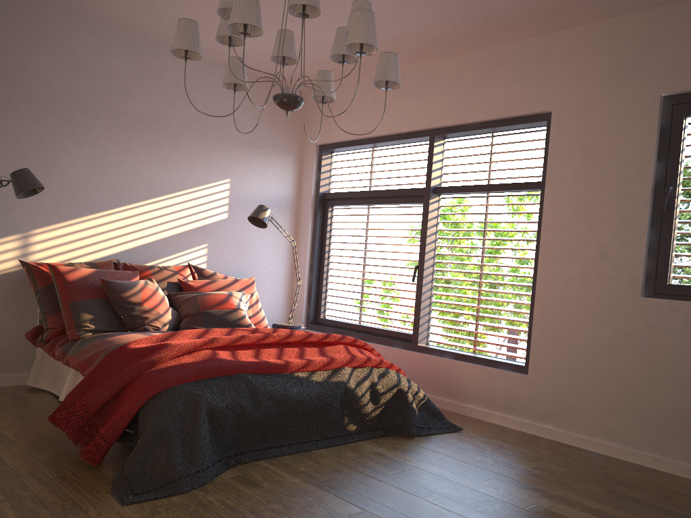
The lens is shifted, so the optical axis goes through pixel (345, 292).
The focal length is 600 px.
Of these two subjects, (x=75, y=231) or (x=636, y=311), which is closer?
(x=636, y=311)

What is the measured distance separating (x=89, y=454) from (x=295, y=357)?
135cm

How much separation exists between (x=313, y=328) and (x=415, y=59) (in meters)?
2.79

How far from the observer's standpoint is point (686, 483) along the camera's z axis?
3.50 meters

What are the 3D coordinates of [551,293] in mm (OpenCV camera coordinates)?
(1475, 9, 4276)

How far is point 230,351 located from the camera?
3625 mm

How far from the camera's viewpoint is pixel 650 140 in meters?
3.82

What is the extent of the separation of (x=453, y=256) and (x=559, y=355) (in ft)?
4.29

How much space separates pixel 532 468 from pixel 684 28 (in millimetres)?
2851

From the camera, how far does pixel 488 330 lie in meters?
4.85

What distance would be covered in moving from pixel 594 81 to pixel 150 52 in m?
3.59

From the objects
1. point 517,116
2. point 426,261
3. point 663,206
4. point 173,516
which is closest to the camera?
point 173,516

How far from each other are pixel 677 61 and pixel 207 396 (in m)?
3.47

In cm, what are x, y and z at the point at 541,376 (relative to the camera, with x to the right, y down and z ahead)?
(142, 61, 432)

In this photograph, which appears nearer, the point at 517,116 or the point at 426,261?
the point at 517,116

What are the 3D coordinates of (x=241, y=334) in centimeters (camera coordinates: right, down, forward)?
(-70, 28, 401)

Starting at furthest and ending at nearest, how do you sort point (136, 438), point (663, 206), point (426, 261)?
point (426, 261)
point (663, 206)
point (136, 438)

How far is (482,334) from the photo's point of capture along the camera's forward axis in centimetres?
489

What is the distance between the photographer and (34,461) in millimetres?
3053

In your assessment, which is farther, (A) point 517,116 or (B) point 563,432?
(A) point 517,116

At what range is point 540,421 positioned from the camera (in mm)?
4317

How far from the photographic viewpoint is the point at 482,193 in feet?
16.1

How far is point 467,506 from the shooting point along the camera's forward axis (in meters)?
2.90
